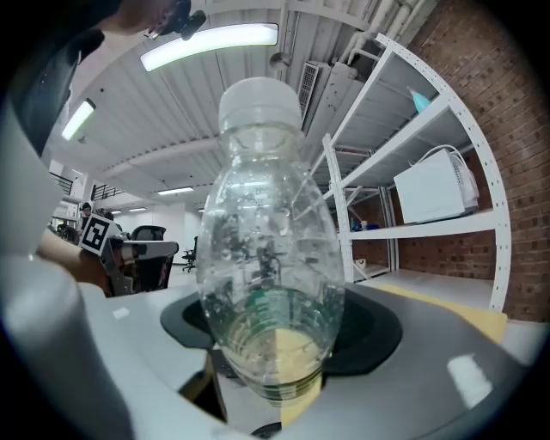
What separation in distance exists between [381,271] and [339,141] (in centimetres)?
130.6

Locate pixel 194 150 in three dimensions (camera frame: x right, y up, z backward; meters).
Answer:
(-1.586, 1.214, -2.036)

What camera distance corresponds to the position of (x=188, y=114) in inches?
55.92

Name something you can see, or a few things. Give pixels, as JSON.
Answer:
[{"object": "bottle", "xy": [267, 284]}]

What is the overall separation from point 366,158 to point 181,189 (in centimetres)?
409.8

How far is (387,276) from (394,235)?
67.9 centimetres

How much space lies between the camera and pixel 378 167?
652 millimetres

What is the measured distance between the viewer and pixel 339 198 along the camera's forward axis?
1.043m

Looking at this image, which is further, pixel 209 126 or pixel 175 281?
pixel 175 281

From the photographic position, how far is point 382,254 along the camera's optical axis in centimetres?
120.8

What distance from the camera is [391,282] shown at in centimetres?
75.0

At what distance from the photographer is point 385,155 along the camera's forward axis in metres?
0.527

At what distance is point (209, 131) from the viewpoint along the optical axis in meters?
1.843

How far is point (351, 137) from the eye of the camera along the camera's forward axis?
968 millimetres

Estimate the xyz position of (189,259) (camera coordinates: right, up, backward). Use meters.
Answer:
(-3.113, -1.558, -3.851)

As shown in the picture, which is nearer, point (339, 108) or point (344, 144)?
point (344, 144)

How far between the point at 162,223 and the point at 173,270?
1924 mm

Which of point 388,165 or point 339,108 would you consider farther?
point 339,108
